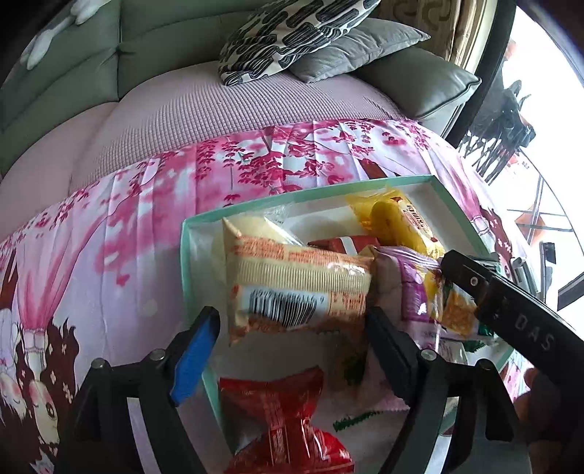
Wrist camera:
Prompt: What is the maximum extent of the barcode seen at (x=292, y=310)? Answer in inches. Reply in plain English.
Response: About 1.3 in, I think.

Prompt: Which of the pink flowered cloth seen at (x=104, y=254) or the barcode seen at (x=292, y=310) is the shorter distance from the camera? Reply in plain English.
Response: It looks like the barcode is nearer.

